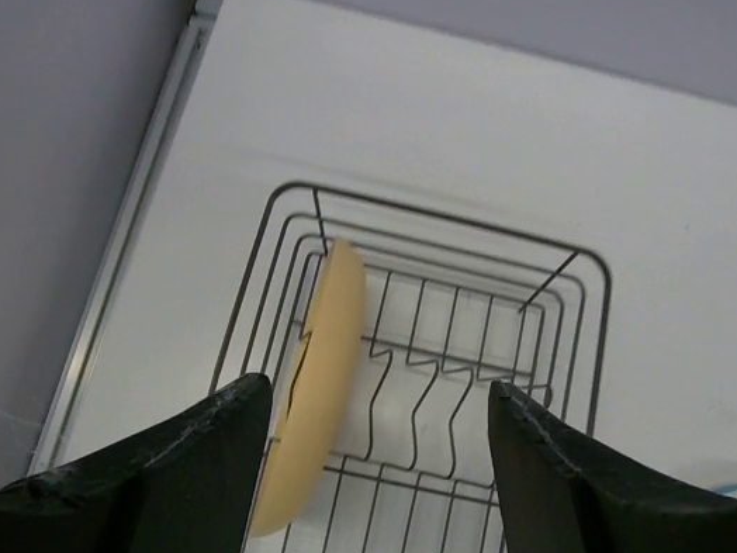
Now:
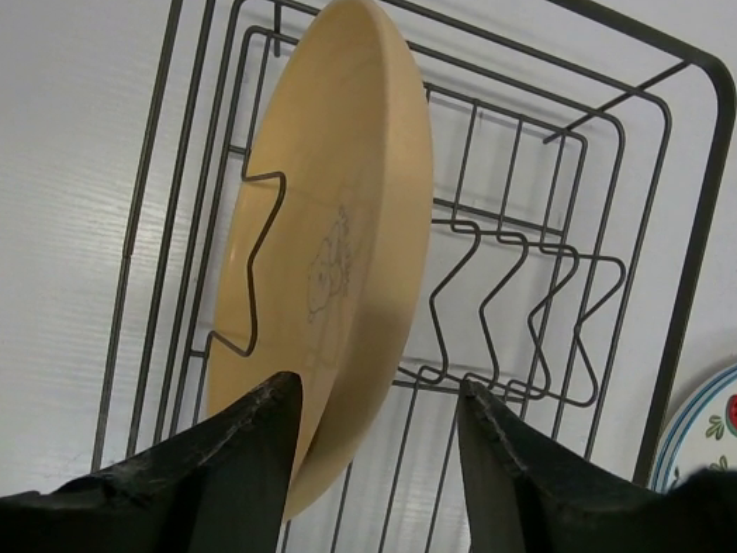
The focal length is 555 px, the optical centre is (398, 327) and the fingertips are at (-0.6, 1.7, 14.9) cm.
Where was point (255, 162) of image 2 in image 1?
[305, 328]
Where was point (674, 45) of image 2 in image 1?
[557, 244]
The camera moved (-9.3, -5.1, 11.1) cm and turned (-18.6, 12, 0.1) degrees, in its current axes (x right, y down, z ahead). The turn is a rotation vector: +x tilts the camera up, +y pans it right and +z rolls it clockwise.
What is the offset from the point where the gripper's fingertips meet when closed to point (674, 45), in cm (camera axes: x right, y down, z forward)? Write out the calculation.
Match in image 1: (557, 244)
Lens distortion: small
Corrected for the turn = (557, 244) rotated by (18.6, -12, -0.1) degrees = (446, 50)
Shift in x = 446 − 674 = -228 px
Pixels from centre = 446 − 398 = 48 px
Depth = (focal length × move right − pixels from centre × move ahead) ÷ shift = (555 × (-9.3) − 48 × 11.1) ÷ (-228) = (-5161.5 − 532.8) ÷ (-228) = -5694.3 ÷ (-228) = 25.0 cm
Right of the camera ≈ 12.6 cm
Down from the camera ≈ -12.9 cm
Offset = (right, down, depth) − fingertips = (12.6, -12.9, 25.0) − (-0.6, 1.7, 14.9) = (13.2, -14.6, 10.1) cm
If I closed now, would that point be between the fingertips? no
